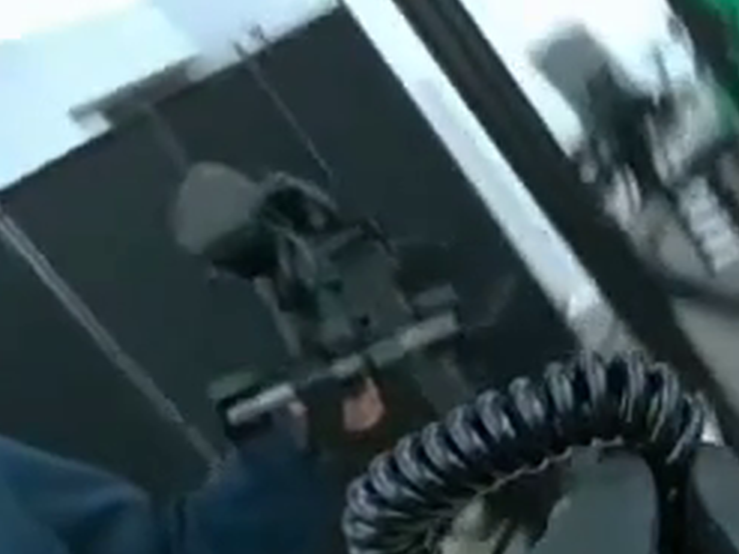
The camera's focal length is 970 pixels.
Q: As seen in the photo, which lies farther from the camera: the surface at (142, 163) or the black coiled keychain at pixel (507, 459)? Tell me briefly.
A: The more distant is the surface at (142, 163).
Q: I need to know: is the surface at (82, 268) over 17 ft from the camera? True or false?
A: false
Q: How far away from the viewer does the surface at (67, 274) sit in feet? Tell me briefly.
A: The camera is 9.0 ft from the surface at (67, 274).
Q: Quick one: depth of the surface at (426, 546) in feet? Tell me briefly.
A: Approximately 0.4 ft.
Q: If I'm looking through this camera, how far away is the surface at (40, 196) in feet? Tell me briefly.
A: The depth is 9.1 ft.
Q: Distance from camera to the surface at (366, 327): does it exceed 3.1 ft? True or false?
A: false
